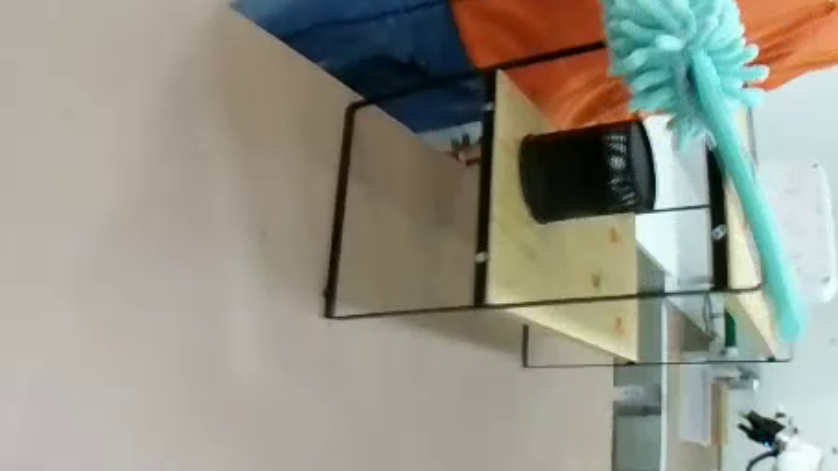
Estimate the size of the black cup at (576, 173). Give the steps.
True size ~ 11.2 cm
Edge pixels: (522, 180), (652, 164)
Apparent size = sqrt((652 - 522)**2 + (180 - 164)**2) = 131 px
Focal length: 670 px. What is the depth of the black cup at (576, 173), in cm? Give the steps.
Depth = focal length * true size / apparent size = 670 * 11.2 / 131 = 57.3 cm
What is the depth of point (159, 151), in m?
0.42
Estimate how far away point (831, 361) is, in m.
3.19
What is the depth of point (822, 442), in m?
3.13
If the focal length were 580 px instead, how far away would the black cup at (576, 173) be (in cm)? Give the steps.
Depth = focal length * true size / apparent size = 580 * 11.2 / 131 = 49.6 cm
